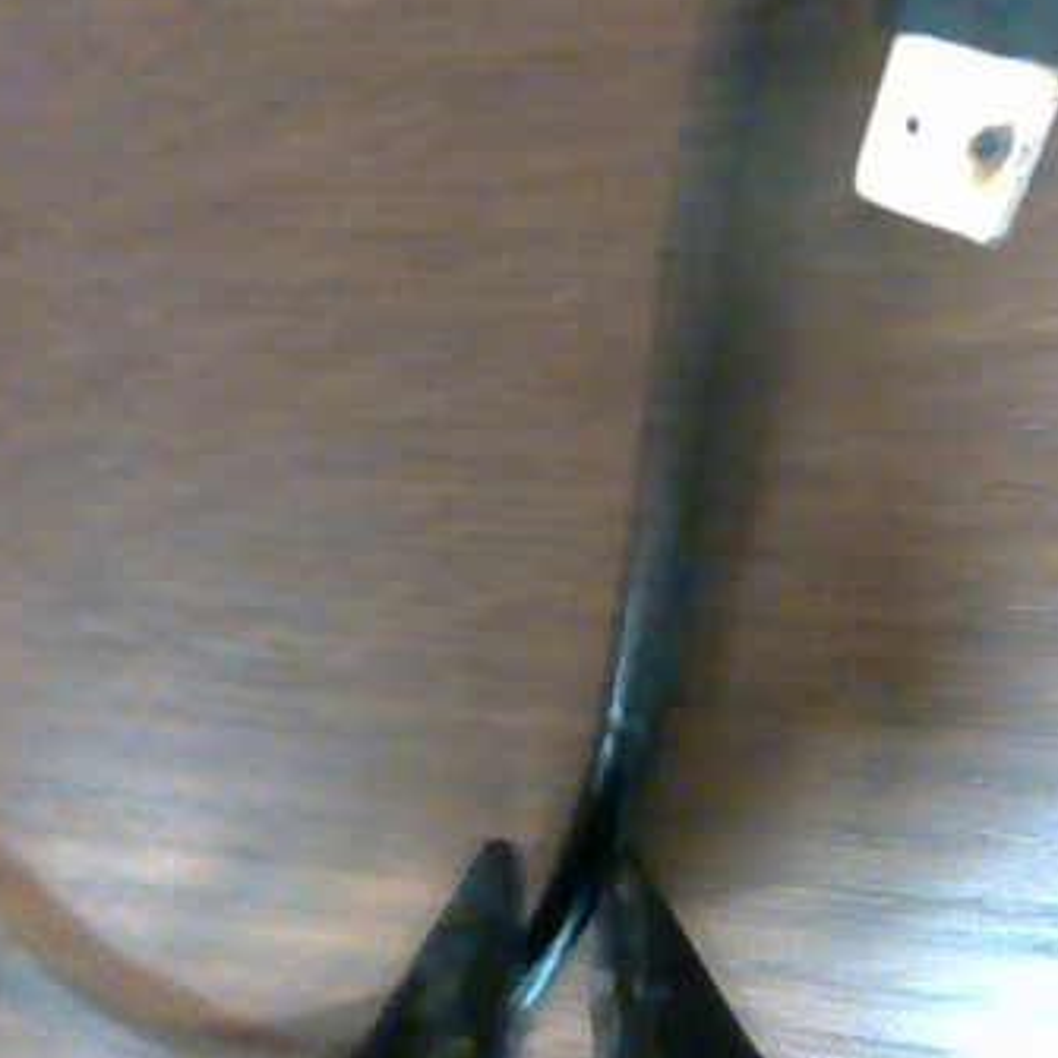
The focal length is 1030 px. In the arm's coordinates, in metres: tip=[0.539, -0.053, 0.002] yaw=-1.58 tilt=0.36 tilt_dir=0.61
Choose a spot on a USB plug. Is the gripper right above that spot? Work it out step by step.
USB plug: pixel (996, 33)
Going straight down, the gripper lands at: (588, 867)
Gap right in the image ≈ 0.034 m
Gap up in the image ≈ 0.077 m
Image right, in the arm's axes = (cos(yaw), sin(yaw)) = (cos(-1.58), sin(-1.58)) = (-0.009, -1.000)
Image up, in the arm's axes = (-sin(yaw), cos(yaw)) = (1.000, -0.009)
Move = gap right * image right + gap up * image up = 0.034 * (-0.009, -1.000) + 0.077 * (1.000, -0.009) = (0.077, -0.035) m
Goal = tip + move = (0.539, -0.053) + (0.077, -0.035) = (0.616, -0.088) m
Length of the move = sqrt(0.077^2 + (-0.035)^2) = 0.085 m
Lined up (within 0.02 m)? 0.085 >= 0.02, so no
